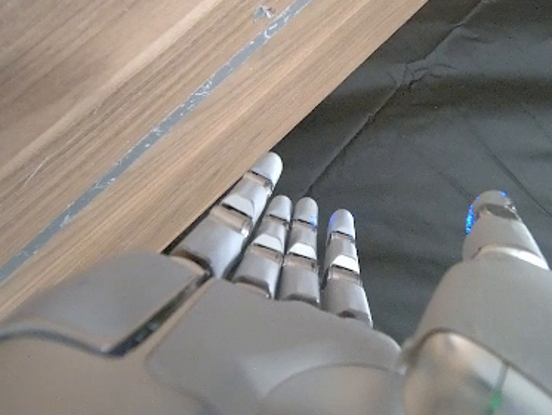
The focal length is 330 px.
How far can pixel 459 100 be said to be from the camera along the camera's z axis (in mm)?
585

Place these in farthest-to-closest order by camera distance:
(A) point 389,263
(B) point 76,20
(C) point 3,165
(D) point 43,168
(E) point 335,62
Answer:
(A) point 389,263
(E) point 335,62
(D) point 43,168
(C) point 3,165
(B) point 76,20

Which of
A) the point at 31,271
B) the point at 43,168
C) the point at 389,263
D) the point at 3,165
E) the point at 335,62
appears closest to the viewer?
the point at 3,165

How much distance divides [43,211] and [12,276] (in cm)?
8.6

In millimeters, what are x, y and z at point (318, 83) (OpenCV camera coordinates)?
(73, -183, 534)

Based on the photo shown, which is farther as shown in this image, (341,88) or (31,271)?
(341,88)

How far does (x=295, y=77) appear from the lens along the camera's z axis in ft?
1.518

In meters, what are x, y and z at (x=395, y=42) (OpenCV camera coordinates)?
(0.233, -0.292, 0.614)

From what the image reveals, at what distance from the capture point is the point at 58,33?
0.220 meters

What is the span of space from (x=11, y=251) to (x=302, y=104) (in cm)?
40.2

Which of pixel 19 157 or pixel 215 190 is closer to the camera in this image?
pixel 19 157

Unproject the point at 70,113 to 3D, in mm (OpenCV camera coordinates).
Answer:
(-141, -60, 267)

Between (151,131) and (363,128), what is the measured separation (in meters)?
0.391

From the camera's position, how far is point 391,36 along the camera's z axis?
61.7 centimetres

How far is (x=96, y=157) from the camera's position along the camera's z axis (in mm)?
318

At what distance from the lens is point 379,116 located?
23.78 inches

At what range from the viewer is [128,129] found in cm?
32.0

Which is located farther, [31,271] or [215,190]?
[215,190]

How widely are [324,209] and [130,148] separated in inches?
13.77

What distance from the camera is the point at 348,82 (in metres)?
0.625

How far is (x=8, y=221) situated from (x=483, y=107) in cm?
68.9

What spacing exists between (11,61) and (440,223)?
0.584 metres

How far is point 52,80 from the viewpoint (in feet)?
0.787
